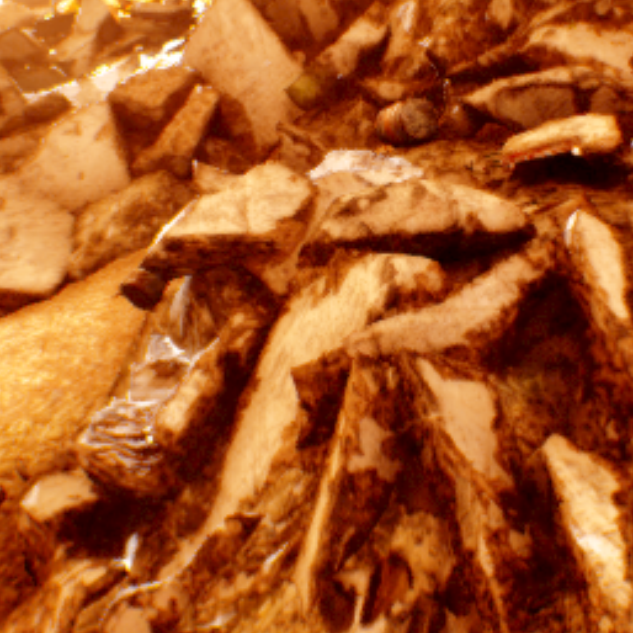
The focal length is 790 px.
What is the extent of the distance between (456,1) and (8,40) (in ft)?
38.4

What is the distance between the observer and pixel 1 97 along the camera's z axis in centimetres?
1446

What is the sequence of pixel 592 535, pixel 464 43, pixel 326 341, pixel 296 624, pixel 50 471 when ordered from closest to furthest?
pixel 592 535 < pixel 296 624 < pixel 326 341 < pixel 50 471 < pixel 464 43

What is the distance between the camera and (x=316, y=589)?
4821 mm

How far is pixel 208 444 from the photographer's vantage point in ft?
24.3

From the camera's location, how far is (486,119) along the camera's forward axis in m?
9.55

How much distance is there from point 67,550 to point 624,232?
5.75 meters

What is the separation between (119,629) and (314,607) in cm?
192

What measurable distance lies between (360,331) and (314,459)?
0.97 metres

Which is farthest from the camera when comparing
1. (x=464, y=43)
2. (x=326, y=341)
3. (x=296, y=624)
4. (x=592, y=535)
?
(x=464, y=43)

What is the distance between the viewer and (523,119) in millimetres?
8745

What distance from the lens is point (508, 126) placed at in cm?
894

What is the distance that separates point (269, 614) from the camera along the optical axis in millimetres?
5008

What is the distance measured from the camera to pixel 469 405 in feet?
17.0

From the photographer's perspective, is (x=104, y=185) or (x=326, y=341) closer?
(x=326, y=341)

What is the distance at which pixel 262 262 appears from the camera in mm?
8167

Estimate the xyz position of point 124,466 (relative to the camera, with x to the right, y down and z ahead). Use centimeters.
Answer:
(-161, 123, 725)

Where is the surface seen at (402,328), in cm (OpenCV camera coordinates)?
(64, 5, 563)

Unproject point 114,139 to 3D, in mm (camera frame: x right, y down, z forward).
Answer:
(-3238, -2979, 13011)

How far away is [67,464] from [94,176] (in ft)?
18.6

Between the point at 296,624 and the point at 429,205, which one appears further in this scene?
the point at 429,205

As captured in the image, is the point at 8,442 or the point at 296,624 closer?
the point at 296,624

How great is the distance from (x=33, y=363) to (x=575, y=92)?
7386 mm
